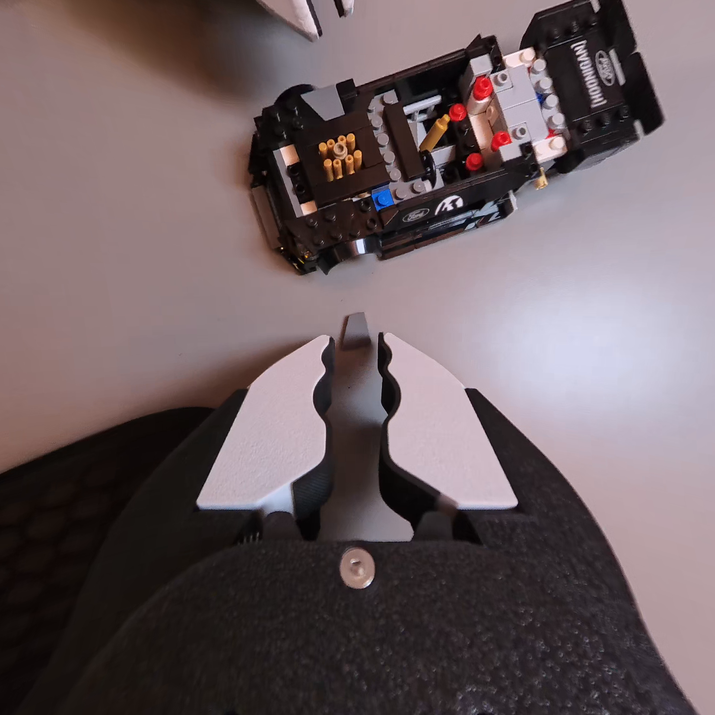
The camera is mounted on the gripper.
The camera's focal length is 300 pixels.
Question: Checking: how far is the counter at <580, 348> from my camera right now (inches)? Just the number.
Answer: 6.0

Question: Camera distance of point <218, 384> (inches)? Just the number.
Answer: 6.0

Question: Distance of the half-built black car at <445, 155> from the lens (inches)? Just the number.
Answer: 5.7

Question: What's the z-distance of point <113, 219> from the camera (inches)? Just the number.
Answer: 6.0

